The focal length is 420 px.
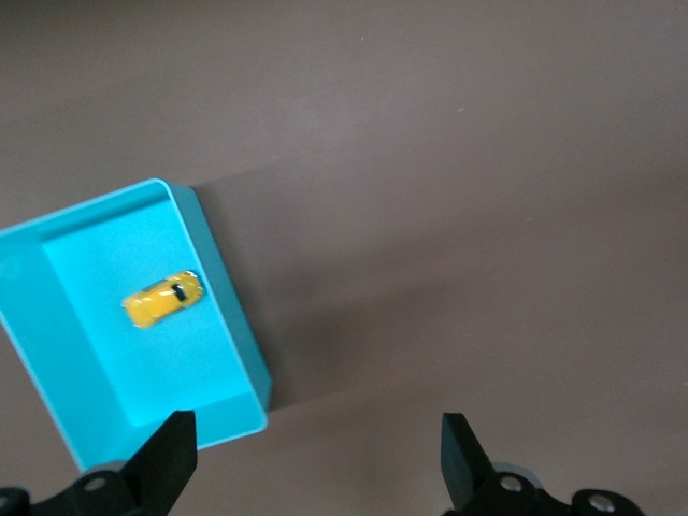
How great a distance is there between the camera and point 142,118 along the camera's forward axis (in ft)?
1.709

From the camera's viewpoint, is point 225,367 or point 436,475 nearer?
point 225,367

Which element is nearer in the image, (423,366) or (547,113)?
(547,113)

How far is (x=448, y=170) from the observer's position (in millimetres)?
544

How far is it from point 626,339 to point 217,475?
64.3 cm

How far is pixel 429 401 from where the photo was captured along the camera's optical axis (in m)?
0.615

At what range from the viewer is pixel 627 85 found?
52.6cm

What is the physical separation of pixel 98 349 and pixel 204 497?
280mm

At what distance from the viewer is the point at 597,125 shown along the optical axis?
53.6cm

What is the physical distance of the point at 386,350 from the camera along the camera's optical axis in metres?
0.597

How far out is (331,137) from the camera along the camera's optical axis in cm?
53.2

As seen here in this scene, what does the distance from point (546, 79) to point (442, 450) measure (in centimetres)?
52.6

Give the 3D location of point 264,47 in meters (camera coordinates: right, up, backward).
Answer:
(-0.101, 0.263, -0.507)

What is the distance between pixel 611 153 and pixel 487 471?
1.860 feet

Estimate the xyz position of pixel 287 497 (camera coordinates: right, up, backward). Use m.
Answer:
(-0.093, -0.366, -0.645)

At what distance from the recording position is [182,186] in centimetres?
49.3

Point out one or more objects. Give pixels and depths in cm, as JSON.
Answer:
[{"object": "bin", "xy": [232, 305], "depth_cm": 53.6}]

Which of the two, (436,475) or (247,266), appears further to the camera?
(436,475)
